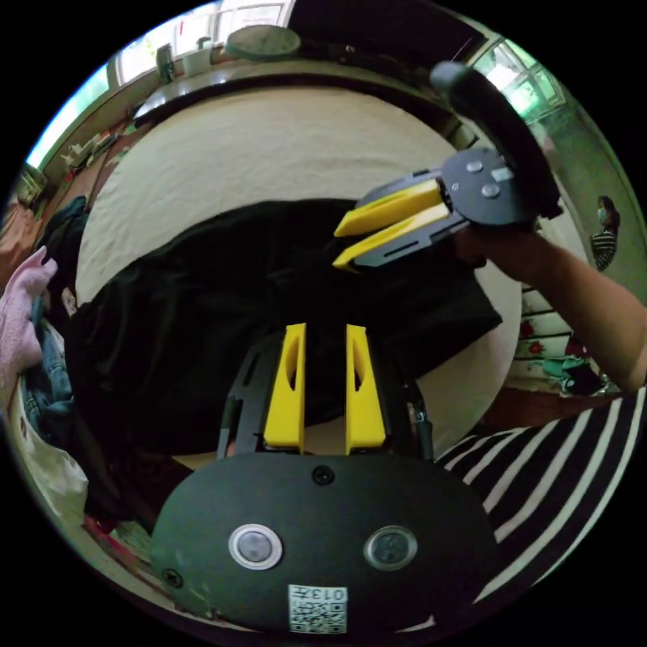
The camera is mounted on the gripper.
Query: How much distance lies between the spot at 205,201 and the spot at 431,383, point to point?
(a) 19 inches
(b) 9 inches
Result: a
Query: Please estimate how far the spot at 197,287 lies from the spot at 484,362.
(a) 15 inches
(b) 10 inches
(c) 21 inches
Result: c
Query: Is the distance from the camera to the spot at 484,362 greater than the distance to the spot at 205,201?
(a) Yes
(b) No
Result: a
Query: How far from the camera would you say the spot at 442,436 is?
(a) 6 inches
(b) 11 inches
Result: b
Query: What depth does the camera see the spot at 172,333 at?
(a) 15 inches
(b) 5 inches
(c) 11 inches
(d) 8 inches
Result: d
